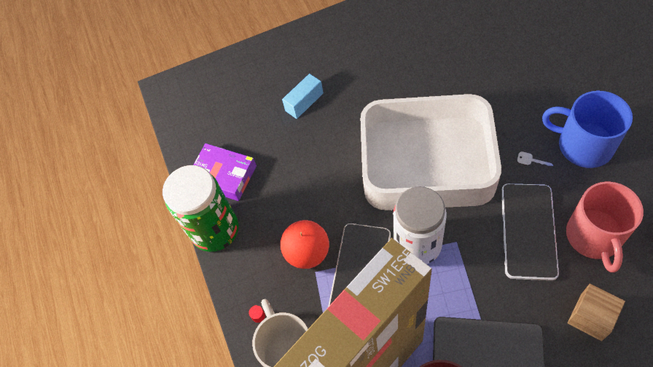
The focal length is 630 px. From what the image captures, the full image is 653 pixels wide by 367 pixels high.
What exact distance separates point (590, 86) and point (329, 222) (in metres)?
0.507

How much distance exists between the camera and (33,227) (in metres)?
1.985

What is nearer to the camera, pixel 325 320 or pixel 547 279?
pixel 325 320

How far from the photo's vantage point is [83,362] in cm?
176.3

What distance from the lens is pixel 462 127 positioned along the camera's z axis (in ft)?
3.482

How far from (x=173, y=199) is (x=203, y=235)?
0.282 feet

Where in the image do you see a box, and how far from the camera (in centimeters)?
(227,169), 104.0 centimeters

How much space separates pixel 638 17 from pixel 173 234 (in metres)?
1.372

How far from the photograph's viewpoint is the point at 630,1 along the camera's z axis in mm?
1155

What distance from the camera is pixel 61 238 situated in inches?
77.02

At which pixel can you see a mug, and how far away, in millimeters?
(596, 121), 1028 millimeters

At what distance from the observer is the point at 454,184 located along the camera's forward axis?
101.2 cm

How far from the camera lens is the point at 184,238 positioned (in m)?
1.913

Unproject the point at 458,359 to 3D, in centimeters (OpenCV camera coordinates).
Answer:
(18.3, 24.5, 87.8)

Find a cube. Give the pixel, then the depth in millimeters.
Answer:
(596, 312), 849 millimeters

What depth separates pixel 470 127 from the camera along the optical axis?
3.475 ft

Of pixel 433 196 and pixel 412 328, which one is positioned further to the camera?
pixel 433 196

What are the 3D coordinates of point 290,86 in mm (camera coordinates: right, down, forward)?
(-65, -176, 1142)

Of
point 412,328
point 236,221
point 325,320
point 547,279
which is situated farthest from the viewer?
point 236,221

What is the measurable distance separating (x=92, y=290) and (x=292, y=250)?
1.157 meters

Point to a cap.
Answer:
[256,314]
